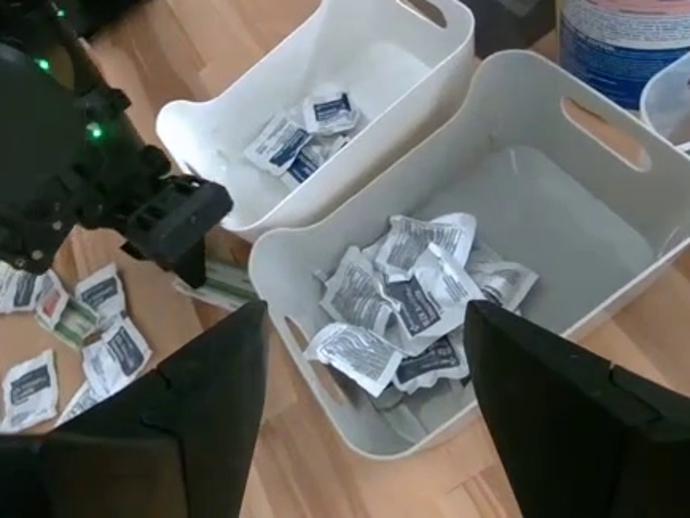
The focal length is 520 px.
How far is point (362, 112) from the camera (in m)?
0.39
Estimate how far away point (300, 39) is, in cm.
37.8
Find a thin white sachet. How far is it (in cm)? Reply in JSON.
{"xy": [349, 348], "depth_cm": 28.1}
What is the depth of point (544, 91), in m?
0.28
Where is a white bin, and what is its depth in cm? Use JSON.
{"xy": [376, 47], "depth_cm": 39.7}
